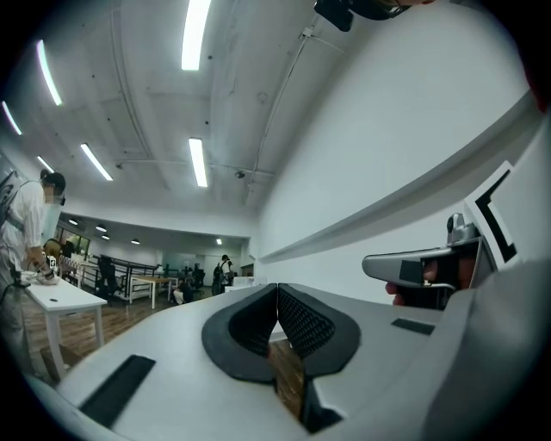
Query: Tell me whether point (249, 145) is closer to the camera than point (346, 219).
Result: nope
Query: Not the pixel distance, the real one: how far is point (157, 262) from point (270, 218) (meters)? Leave out the unit.
Result: 5.39
Query: Determine the distance from point (315, 277) to point (346, 219). In meters, please. Leave out the unit.
Result: 0.78
Query: Which one is deeper in the image, point (366, 227) or point (217, 125)?
Result: point (217, 125)
Query: i need the depth for point (157, 262)
In meters, please. Leave out the unit.
Result: 4.17
Query: Does the camera see point (315, 277) at a greater distance than point (270, 218)?
Result: nope
